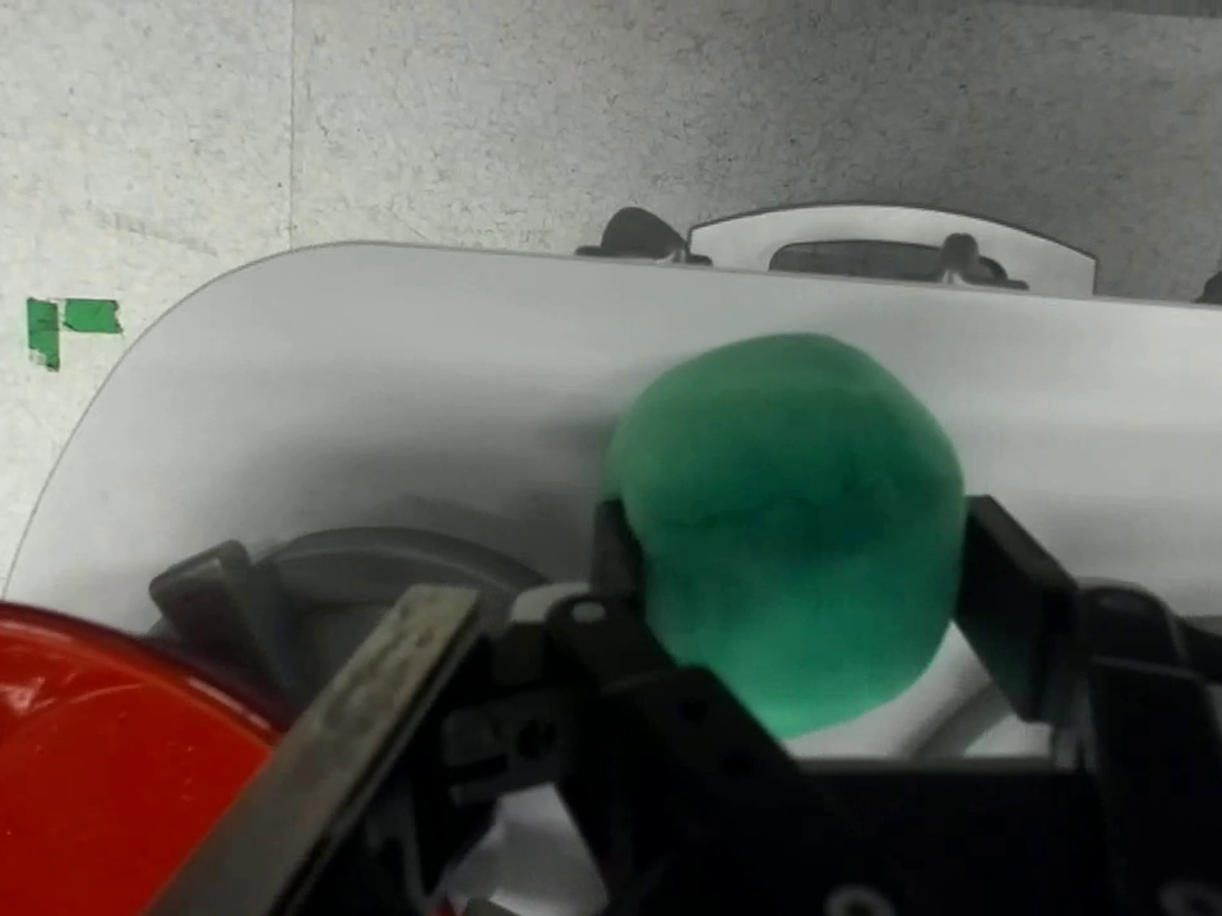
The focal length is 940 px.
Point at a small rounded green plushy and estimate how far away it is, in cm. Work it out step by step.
Location: (794, 486)
Edge pixels: (736, 342), (862, 714)
Size in the image = √((862 - 736)² + (714 - 342)²) = 393 px
Real size ≈ 6.7 cm
Distance from the camera = focal length × real size / size in the image = 940 × 6.7 / 393 = 16.0 cm
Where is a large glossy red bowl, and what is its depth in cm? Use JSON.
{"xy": [3, 768], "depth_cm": 17.5}
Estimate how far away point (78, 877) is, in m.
0.18
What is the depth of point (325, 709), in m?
0.10
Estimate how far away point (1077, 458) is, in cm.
17.0
